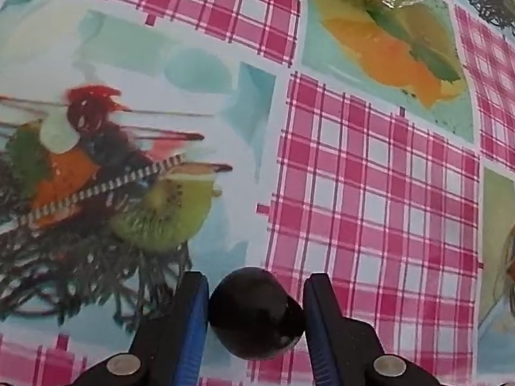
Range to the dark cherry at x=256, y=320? about 110 mm
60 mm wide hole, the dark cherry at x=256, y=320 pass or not yes
